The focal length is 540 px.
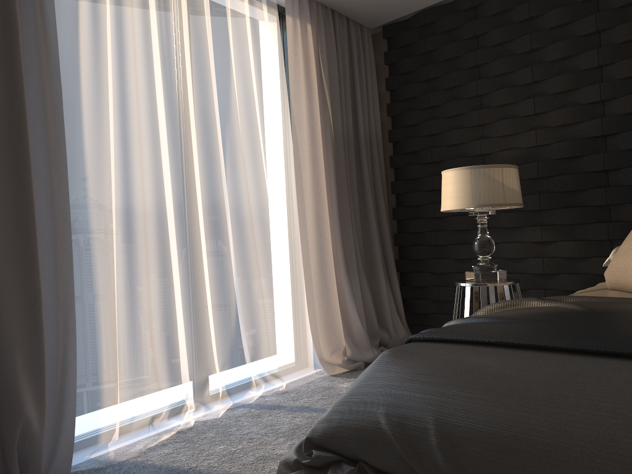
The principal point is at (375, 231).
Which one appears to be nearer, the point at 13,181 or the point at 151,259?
the point at 13,181

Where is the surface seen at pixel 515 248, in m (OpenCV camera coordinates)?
(0.89, 0.11, 3.48)

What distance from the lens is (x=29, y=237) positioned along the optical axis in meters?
1.98

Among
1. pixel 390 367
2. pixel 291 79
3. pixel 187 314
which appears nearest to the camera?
pixel 390 367

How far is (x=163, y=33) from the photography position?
271 centimetres

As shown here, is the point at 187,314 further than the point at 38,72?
Yes

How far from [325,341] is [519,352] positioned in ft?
7.71

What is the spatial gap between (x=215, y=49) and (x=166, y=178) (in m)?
0.86

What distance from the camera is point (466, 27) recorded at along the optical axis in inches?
145

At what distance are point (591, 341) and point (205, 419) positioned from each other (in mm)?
2121

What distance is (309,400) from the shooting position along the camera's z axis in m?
3.01

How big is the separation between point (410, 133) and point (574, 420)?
319cm

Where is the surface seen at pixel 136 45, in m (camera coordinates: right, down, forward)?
(-1.13, -0.88, 2.56)

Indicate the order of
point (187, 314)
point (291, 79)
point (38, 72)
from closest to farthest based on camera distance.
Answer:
1. point (38, 72)
2. point (187, 314)
3. point (291, 79)

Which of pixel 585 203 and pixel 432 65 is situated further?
pixel 432 65

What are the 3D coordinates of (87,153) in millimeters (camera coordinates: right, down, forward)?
(-1242, -334, 2340)

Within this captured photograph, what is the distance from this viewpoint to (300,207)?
346 cm

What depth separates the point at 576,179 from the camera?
320cm

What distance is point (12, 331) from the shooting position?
1878 millimetres

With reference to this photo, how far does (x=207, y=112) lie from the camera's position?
2877 millimetres

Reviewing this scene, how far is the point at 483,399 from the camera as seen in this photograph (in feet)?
4.03

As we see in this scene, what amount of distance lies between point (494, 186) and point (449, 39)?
1447 millimetres

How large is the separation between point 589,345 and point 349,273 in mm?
2433
